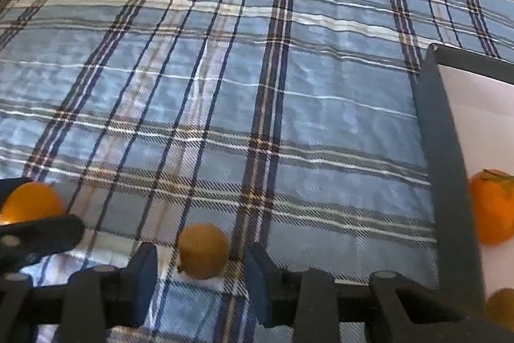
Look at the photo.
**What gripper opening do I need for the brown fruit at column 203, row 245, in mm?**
21

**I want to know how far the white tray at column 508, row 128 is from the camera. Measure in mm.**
208

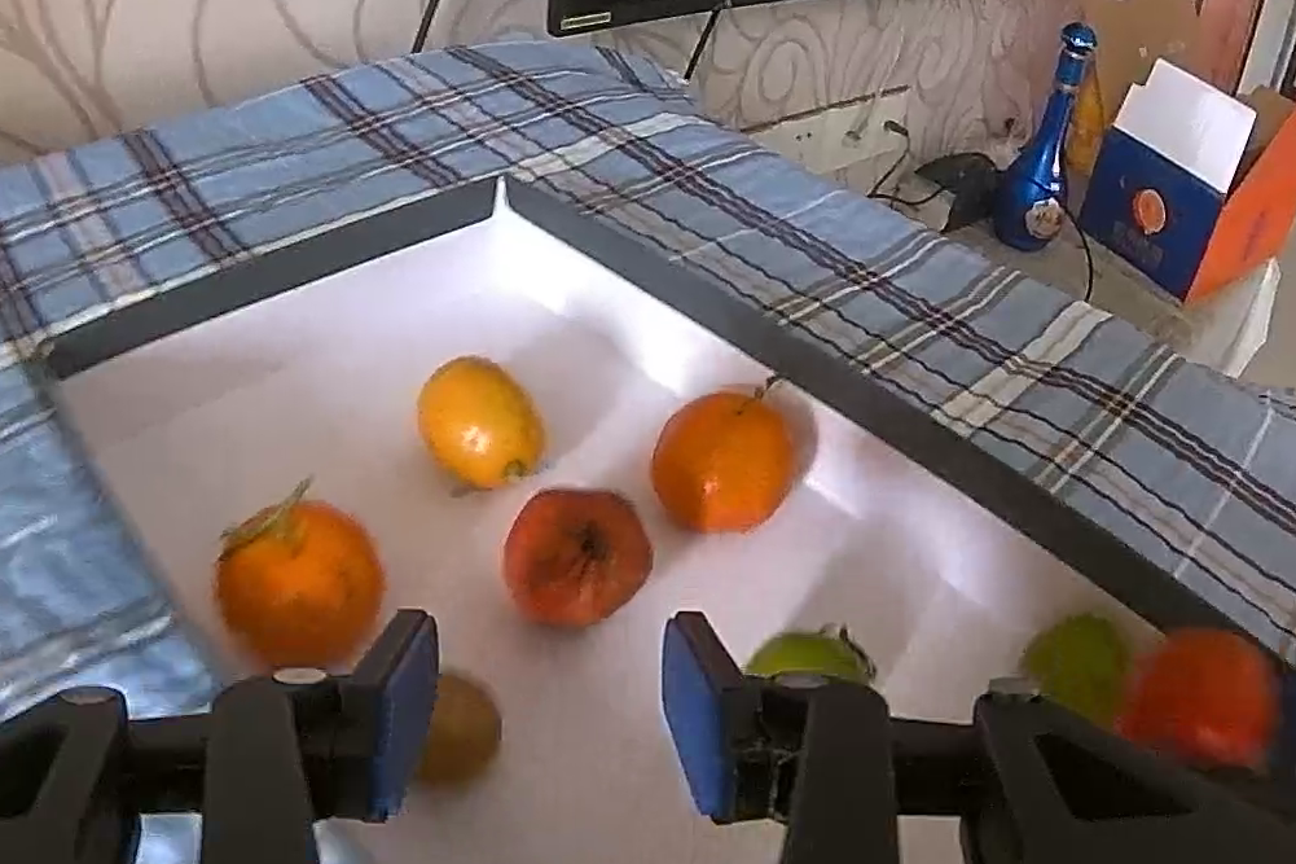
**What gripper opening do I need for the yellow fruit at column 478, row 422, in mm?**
29

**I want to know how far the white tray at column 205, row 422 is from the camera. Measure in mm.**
274

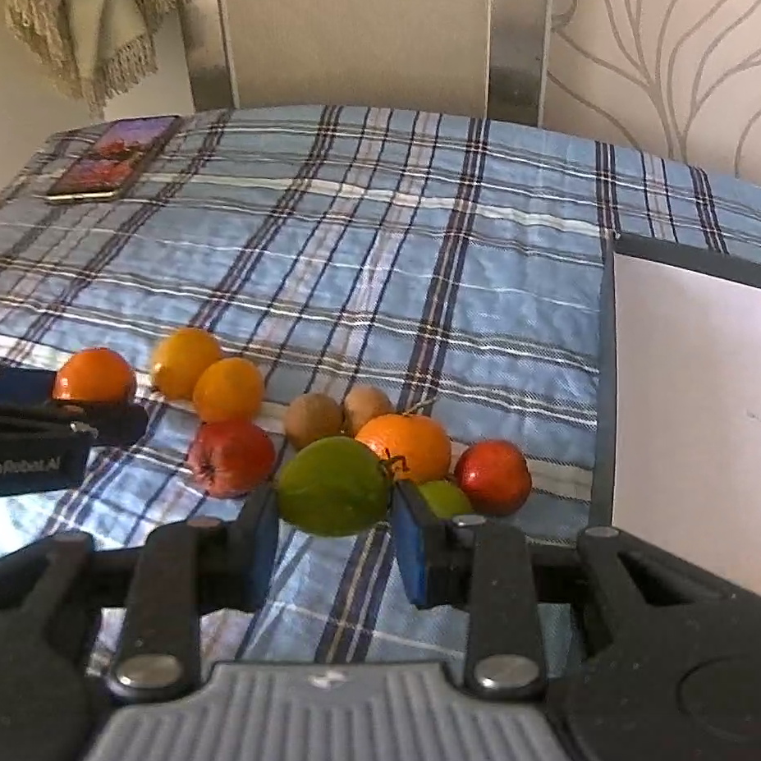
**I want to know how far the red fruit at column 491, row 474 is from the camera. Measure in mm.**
223

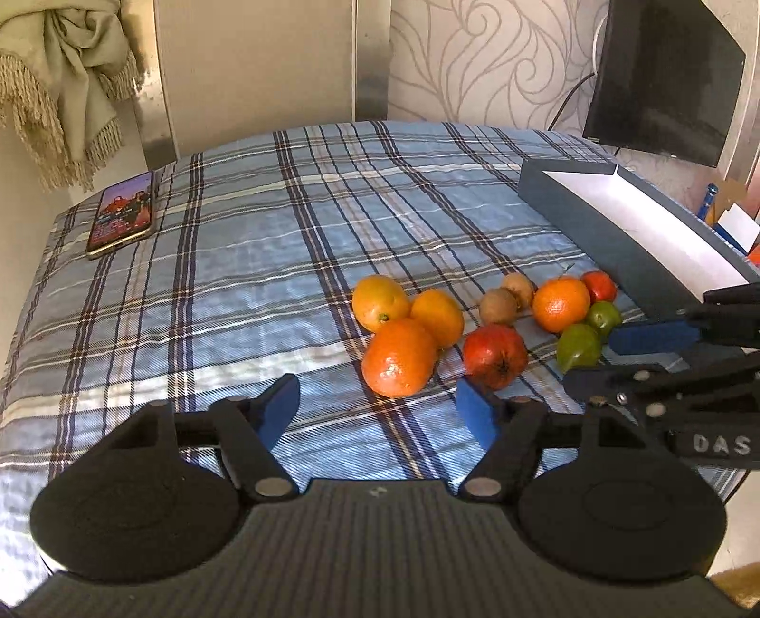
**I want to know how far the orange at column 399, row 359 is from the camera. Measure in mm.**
155

